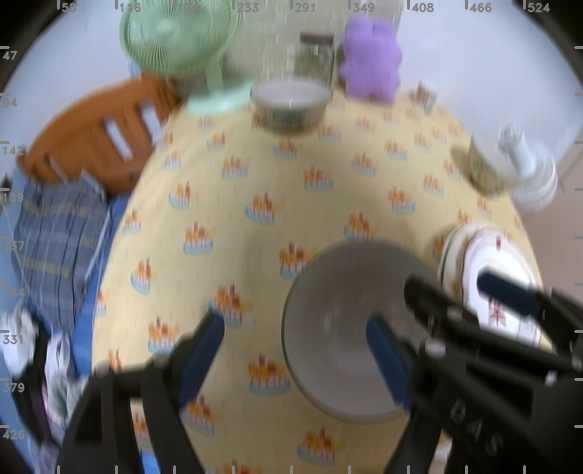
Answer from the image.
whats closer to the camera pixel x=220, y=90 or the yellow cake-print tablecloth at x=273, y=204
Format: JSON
{"value": "yellow cake-print tablecloth at x=273, y=204"}

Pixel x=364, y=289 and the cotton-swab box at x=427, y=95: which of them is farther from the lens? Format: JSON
{"value": "cotton-swab box at x=427, y=95"}

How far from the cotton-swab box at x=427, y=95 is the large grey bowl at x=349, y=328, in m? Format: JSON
{"value_m": 0.560}

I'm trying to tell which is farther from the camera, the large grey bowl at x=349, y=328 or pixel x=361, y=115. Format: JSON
{"value": "pixel x=361, y=115"}

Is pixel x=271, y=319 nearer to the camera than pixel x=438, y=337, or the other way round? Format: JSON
{"value": "pixel x=438, y=337"}

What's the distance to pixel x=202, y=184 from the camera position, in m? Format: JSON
{"value_m": 0.273}

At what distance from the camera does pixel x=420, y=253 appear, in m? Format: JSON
{"value_m": 0.234}

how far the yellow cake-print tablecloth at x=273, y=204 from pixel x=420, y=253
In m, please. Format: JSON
{"value_m": 0.184}

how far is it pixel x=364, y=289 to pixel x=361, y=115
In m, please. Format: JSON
{"value_m": 0.366}

